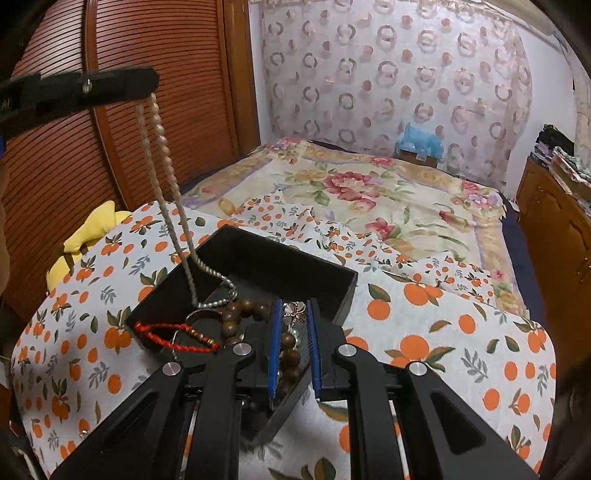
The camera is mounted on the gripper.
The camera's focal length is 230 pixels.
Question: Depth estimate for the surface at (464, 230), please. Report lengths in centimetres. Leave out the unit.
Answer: 69.5

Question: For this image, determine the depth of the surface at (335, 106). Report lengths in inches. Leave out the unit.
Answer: 66.5

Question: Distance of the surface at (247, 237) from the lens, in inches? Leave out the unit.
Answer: 7.6

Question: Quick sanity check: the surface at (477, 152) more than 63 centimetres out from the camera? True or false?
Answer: True.

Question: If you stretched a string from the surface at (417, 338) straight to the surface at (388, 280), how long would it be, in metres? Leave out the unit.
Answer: 0.067

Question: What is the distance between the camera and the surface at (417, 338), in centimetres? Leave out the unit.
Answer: 16.4

